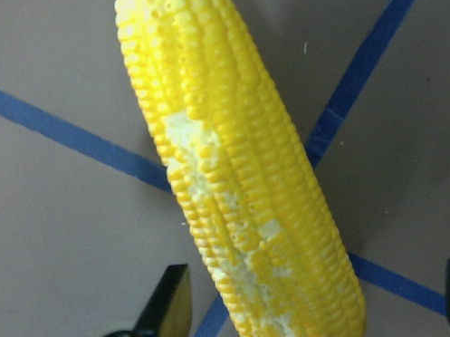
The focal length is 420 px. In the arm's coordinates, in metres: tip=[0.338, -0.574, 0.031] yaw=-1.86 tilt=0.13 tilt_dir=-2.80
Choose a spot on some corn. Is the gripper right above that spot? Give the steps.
Corn: pixel (226, 175)
Spot straight below the gripper: (314, 271)
Gap right in the picture ~ -0.031 m
Gap up in the picture ~ 0.041 m
Picture right, in the arm's axes = (cos(yaw), sin(yaw)) = (cos(-1.86), sin(-1.86)) = (-0.285, -0.958)
Picture up, in the arm's axes = (-sin(yaw), cos(yaw)) = (0.958, -0.285)
Move = gap right * picture right + gap up * picture up = -0.031 * (-0.285, -0.958) + 0.041 * (0.958, -0.285) = (0.048, 0.018) m
Goal = tip + move = (0.338, -0.574) + (0.048, 0.018) = (0.386, -0.556) m
Distance to move = sqrt(0.048**2 + 0.018**2) = 0.051 m
Lined up (within 0.02 m)? 0.051 >= 0.02, so no
